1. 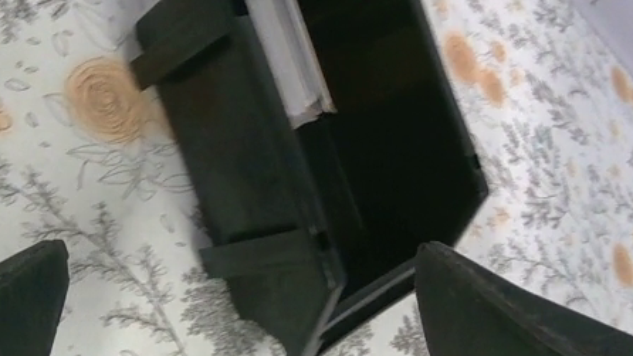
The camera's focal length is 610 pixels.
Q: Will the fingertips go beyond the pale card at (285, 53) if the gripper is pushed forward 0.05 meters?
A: no
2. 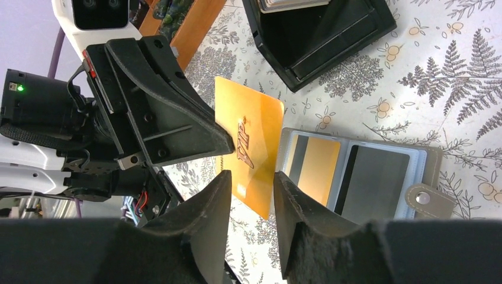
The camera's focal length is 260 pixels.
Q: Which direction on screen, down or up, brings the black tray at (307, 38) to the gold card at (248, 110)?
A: down
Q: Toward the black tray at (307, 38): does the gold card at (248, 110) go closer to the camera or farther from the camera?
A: farther
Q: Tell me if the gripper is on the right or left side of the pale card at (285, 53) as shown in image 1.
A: left
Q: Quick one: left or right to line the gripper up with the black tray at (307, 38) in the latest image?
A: right
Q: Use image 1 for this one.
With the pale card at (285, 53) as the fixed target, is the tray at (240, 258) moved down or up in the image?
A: up
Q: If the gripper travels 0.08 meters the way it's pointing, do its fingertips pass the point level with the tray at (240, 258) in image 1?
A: yes
